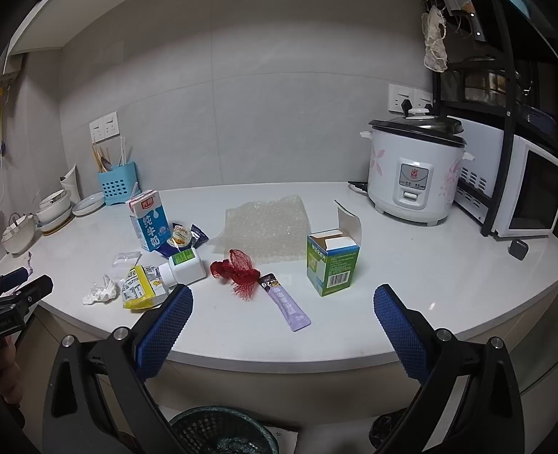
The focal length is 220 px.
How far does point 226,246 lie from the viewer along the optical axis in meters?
0.41

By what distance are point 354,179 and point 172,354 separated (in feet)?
2.15

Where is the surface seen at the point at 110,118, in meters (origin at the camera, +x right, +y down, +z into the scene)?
(-0.610, -0.386, 0.558)

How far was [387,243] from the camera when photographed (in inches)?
15.30

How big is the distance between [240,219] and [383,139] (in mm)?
354

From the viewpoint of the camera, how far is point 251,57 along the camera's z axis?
1.600 feet

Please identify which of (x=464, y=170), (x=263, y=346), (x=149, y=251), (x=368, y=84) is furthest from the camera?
(x=368, y=84)

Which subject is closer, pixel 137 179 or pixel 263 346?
pixel 263 346

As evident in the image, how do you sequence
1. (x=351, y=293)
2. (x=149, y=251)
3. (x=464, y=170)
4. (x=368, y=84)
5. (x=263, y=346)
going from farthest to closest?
(x=368, y=84)
(x=464, y=170)
(x=149, y=251)
(x=351, y=293)
(x=263, y=346)

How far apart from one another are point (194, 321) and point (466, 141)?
73.1cm

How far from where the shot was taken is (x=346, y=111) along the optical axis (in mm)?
558

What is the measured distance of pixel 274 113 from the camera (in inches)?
22.64

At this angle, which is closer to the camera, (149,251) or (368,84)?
(149,251)

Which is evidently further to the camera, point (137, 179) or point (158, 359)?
point (137, 179)

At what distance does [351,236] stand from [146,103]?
2.382 ft

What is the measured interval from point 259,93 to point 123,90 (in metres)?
0.49

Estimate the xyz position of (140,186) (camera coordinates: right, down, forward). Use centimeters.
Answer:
(-51.7, -14.9, 70.1)

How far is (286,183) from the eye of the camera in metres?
0.68

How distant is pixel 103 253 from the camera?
0.40 meters

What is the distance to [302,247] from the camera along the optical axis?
1.284 feet

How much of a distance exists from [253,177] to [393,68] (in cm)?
56.3

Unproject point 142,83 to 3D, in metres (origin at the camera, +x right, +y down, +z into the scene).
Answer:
(-0.450, -0.465, 0.511)

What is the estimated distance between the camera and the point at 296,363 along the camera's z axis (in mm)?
213
